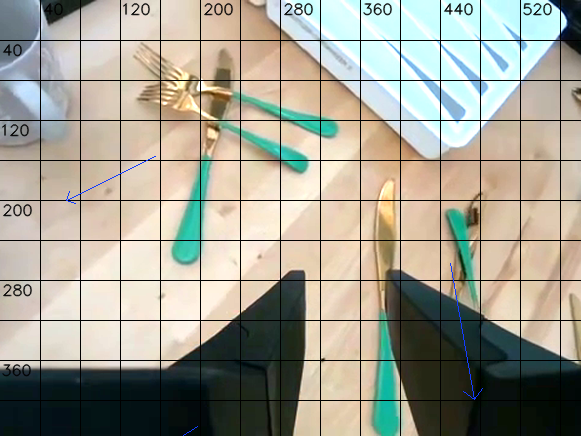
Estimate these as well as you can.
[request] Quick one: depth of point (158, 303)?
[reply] 0.311 meters
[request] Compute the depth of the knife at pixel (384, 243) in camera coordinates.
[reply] 0.369 meters
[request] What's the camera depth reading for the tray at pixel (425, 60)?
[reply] 0.457 meters
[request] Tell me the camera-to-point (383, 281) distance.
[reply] 0.354 meters
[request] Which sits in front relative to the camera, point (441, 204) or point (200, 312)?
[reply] point (200, 312)
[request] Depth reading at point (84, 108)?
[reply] 0.359 meters
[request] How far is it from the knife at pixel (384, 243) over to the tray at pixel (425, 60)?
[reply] 0.238 meters
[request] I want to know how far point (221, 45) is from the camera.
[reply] 0.415 meters
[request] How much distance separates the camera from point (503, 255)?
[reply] 0.390 meters
